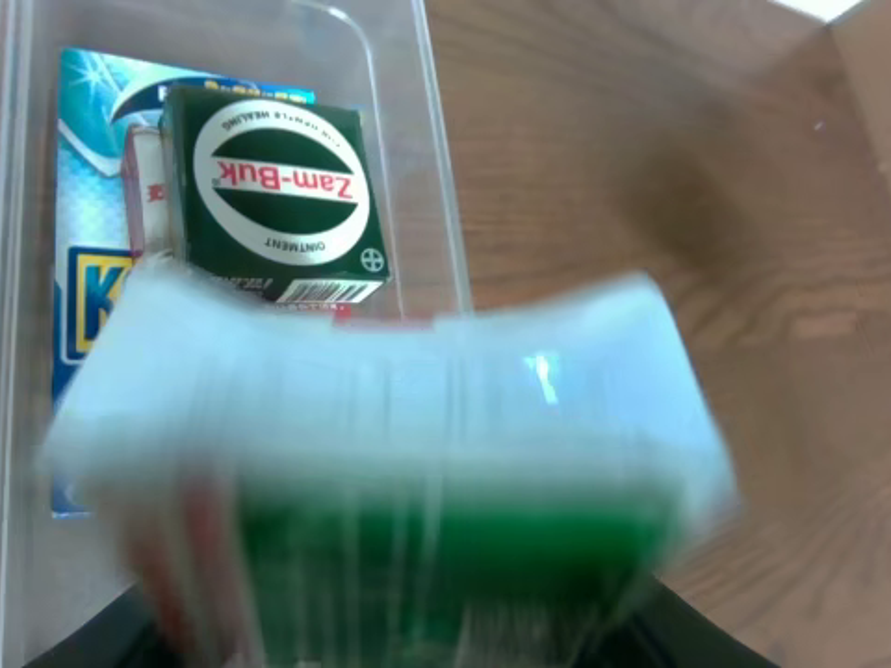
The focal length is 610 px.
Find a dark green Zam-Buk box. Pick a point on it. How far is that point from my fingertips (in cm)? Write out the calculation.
Where the fingertips would meet: at (376, 549), depth ≈ 9.5 cm
Dark green Zam-Buk box: at (275, 223), depth ≈ 17.5 cm
Forward = object depth − fingertip depth = 17.5 − 9.5 = 8.0 cm
Right of the fingertips ≈ -3.0 cm
Down from the fingertips ≈ -6.6 cm
Distance = √(forward² + right² + down²) = √(8.0² + (-3.0)² + (-6.6)²) = 10.8 cm
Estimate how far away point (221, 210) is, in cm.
17.0
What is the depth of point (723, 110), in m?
0.495
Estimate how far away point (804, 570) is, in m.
0.380
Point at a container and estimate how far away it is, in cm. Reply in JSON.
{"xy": [36, 576], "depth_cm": 20.1}
